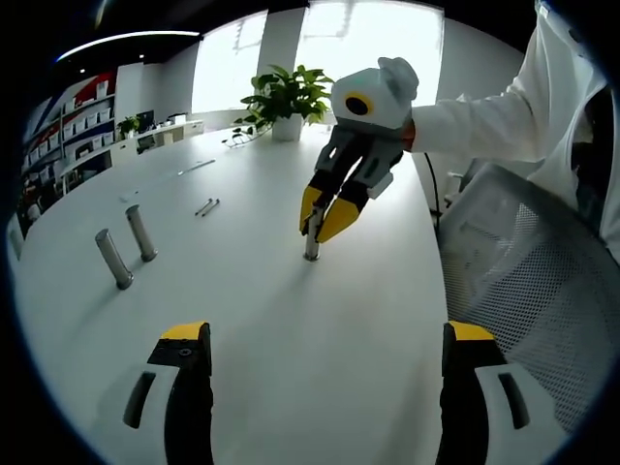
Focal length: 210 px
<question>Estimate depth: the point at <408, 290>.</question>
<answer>20.4 cm</answer>
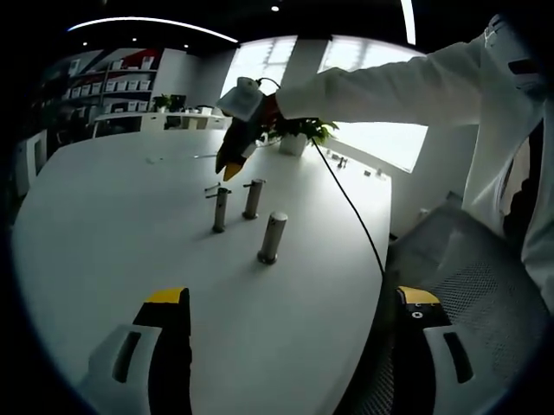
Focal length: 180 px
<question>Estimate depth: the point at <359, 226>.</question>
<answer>40.2 cm</answer>
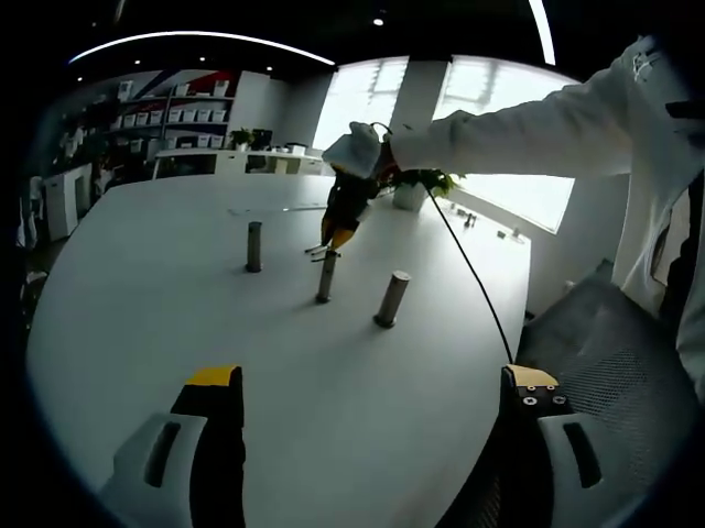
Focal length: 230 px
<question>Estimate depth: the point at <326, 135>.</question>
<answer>358.7 cm</answer>
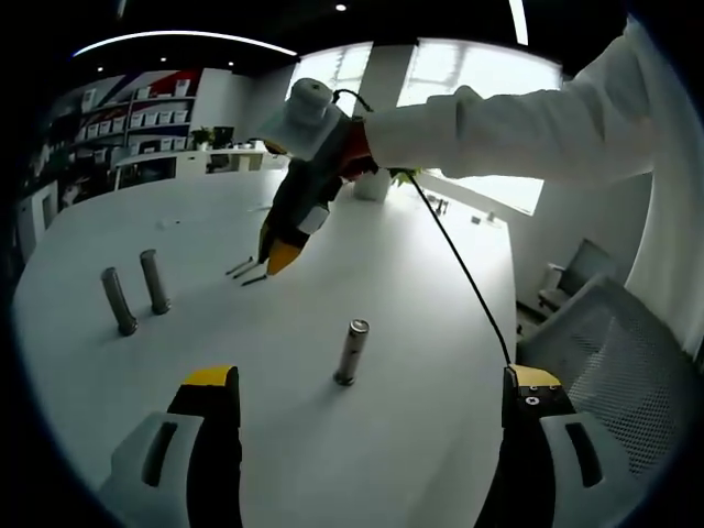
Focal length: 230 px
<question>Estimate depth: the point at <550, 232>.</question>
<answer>166.2 cm</answer>
